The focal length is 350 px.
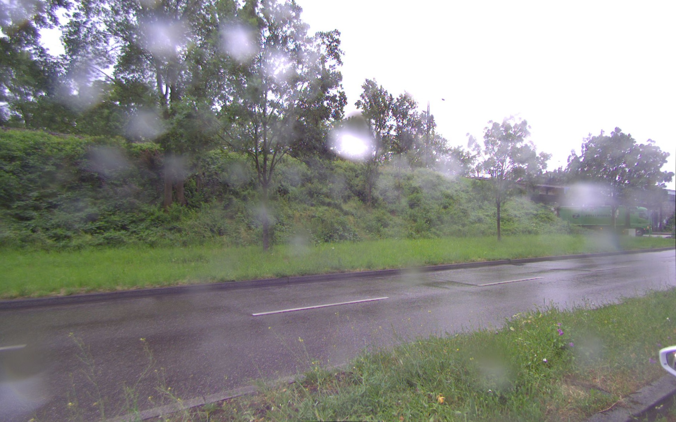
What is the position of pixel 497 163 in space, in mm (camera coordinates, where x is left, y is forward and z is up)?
(-8648, 19146, 2661)

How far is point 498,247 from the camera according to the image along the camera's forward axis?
16496mm

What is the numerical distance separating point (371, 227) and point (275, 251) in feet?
26.0

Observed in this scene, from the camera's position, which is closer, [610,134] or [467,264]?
[467,264]

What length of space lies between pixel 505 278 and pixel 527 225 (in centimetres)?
1962

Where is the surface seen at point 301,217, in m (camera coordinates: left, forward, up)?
(2.22, 19.84, -0.24)

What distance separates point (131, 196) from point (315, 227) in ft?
29.1

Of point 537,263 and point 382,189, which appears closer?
point 537,263

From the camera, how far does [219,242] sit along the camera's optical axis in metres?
15.1

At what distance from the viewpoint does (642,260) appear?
14.0 meters

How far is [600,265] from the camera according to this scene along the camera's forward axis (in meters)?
12.9

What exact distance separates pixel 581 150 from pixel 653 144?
4.48 meters

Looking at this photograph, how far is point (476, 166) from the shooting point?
21.9 meters

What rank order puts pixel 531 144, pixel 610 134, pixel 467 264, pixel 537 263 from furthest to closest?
pixel 610 134, pixel 531 144, pixel 537 263, pixel 467 264

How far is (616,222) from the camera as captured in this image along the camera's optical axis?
45306mm

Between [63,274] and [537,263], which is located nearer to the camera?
[63,274]

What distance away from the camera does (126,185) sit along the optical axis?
16667mm

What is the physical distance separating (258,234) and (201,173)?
7240mm

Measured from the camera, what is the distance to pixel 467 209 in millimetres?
27480

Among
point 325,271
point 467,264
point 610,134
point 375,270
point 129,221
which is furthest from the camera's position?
point 610,134

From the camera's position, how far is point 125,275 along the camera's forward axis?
8.40 metres

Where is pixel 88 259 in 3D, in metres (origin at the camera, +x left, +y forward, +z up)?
(7.34, 10.09, -1.29)

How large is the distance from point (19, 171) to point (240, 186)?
32.6ft
